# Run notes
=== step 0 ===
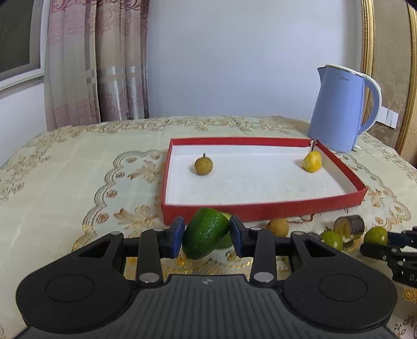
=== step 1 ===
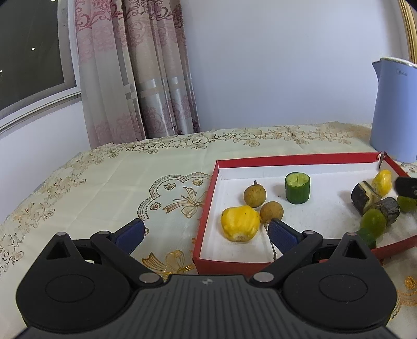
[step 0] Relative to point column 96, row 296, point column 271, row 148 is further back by 0.35 m.
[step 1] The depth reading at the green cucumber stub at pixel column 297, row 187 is 0.22 m.
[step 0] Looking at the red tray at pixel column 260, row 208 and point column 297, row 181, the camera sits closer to the red tray at pixel column 260, row 208.
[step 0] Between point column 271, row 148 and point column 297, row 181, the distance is 0.10 m.
